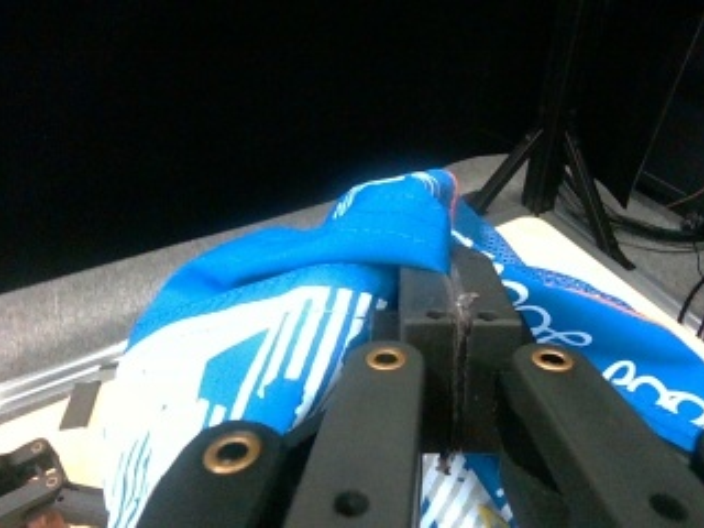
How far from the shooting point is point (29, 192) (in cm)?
108.3

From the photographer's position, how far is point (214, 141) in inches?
45.49

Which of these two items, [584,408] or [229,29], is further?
[229,29]

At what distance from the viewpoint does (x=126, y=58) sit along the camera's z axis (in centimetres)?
97.6

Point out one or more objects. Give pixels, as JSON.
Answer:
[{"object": "blue fabric", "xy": [291, 298]}]

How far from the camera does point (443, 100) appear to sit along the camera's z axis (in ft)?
4.241

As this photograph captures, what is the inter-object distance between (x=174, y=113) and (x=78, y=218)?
34.6cm

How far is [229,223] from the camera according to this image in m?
1.321

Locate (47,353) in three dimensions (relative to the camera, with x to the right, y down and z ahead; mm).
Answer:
(-717, 211, 1191)

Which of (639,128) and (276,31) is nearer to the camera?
(276,31)

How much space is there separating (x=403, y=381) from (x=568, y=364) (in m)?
0.025

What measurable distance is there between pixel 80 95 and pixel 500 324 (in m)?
1.122

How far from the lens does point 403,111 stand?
4.167 ft

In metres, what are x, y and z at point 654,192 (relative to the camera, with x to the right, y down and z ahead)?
(0.954, -0.226, 1.424)

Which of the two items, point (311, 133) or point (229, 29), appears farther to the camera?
point (311, 133)

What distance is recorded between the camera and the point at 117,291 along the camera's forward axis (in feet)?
4.172

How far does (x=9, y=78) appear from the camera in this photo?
931mm

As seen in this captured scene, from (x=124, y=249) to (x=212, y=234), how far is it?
21.5 cm
